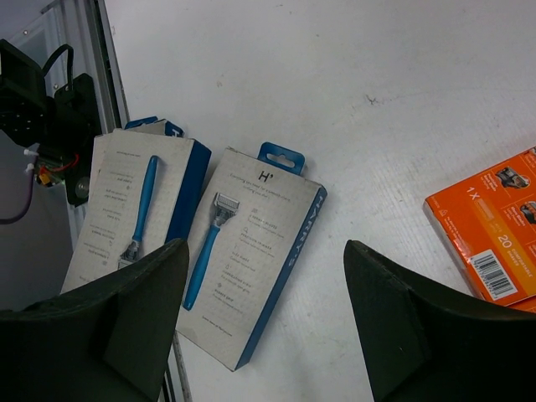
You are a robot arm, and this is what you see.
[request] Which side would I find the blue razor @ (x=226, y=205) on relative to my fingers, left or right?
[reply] left
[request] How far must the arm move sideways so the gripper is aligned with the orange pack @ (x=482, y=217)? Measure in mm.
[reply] 177 millimeters right
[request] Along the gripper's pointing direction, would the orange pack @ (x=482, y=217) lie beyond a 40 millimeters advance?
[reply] yes
